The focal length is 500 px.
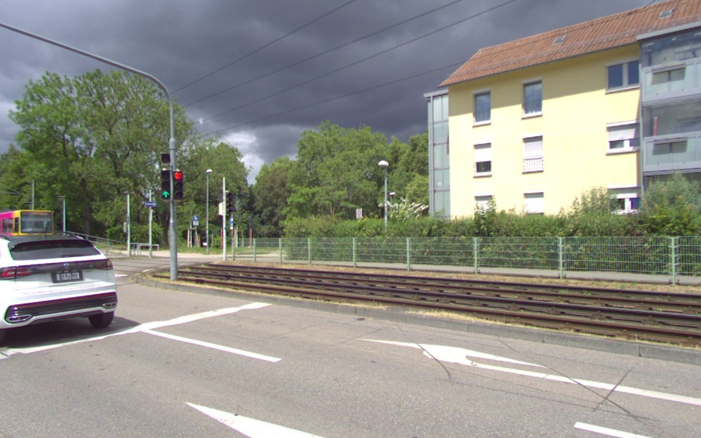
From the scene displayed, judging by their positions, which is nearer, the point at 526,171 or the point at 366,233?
the point at 366,233

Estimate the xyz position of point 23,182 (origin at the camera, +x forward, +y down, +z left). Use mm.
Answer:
(54301, -4113, 37341)

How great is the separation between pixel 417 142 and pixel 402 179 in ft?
22.4

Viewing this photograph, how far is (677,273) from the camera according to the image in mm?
13880

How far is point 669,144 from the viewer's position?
19.3 meters

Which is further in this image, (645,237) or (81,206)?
(81,206)

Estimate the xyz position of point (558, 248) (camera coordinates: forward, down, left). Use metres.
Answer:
(16.01, 0.90, -6.49)

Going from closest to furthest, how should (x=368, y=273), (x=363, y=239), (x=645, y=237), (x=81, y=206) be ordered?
(x=645, y=237), (x=368, y=273), (x=363, y=239), (x=81, y=206)

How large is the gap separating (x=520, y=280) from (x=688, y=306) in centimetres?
489

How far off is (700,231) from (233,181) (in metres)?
51.0

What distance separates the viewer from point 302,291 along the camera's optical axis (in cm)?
1294

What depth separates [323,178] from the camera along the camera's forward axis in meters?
78.8

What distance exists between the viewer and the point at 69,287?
5.82m

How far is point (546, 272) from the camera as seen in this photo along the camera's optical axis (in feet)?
48.3

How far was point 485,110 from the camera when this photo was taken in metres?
26.0

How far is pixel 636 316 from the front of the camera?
27.6 ft

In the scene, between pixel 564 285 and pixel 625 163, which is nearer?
pixel 564 285

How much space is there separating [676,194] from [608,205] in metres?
2.03

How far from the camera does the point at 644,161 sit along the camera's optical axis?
65.5 ft

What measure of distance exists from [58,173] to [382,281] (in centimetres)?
4234

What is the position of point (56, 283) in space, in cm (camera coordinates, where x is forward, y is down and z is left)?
(575, 76, 354)

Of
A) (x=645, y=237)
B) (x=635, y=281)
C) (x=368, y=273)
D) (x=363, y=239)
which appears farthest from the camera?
(x=363, y=239)

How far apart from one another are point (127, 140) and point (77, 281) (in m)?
44.1
